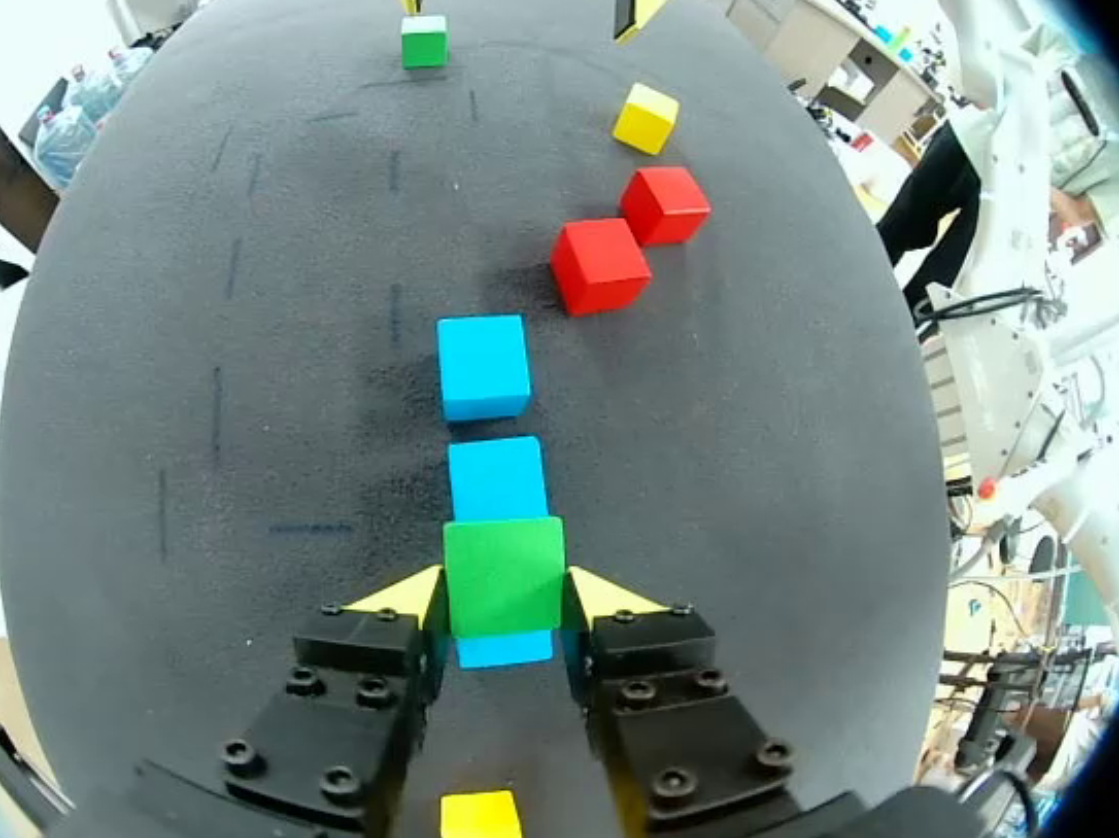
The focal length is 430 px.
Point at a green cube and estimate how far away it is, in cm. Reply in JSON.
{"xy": [505, 565], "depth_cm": 10.3}
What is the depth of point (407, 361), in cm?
17.8
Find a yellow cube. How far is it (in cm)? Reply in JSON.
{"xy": [646, 120], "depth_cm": 20.3}
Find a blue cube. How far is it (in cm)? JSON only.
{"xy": [481, 348], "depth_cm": 15.0}
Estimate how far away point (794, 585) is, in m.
0.171
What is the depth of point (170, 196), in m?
0.187
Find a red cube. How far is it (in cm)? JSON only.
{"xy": [664, 204], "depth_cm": 17.8}
